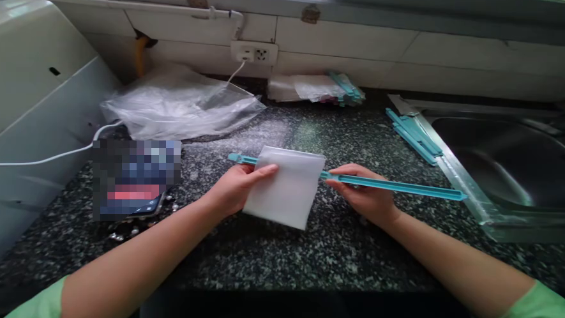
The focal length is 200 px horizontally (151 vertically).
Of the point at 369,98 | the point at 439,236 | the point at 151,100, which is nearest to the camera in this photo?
the point at 439,236

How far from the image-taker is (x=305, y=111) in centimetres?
48.7

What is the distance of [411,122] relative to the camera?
0.495 meters

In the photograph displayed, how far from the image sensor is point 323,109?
500mm

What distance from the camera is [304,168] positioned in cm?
28.3

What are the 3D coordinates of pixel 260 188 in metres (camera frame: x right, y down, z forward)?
(-0.032, 0.054, 0.295)

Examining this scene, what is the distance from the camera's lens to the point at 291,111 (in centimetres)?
48.3

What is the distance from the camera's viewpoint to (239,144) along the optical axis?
40.2cm

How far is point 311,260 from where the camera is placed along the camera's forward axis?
0.973 ft

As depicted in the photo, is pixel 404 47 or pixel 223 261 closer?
pixel 223 261

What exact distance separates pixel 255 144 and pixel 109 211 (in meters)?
0.260

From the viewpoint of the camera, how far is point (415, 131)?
1.548ft

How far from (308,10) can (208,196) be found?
0.518 meters

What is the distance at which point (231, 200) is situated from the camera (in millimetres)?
266

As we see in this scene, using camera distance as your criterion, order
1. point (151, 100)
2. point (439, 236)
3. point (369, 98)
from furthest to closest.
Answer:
point (369, 98), point (151, 100), point (439, 236)

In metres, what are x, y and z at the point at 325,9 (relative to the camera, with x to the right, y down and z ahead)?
(0.092, -0.423, 0.378)

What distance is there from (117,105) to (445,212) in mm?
671

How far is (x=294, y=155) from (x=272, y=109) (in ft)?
0.830

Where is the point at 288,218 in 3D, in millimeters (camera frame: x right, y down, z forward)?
(8, 108, 295)

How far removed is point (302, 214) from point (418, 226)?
15.2 centimetres

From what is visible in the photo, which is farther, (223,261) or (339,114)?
(339,114)

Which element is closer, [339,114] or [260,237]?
[260,237]

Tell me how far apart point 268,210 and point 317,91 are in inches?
14.26
